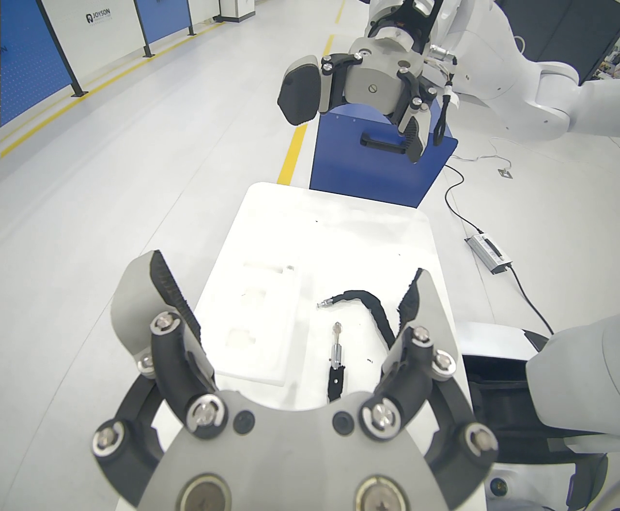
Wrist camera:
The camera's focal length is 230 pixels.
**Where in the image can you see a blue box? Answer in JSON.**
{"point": [382, 159]}

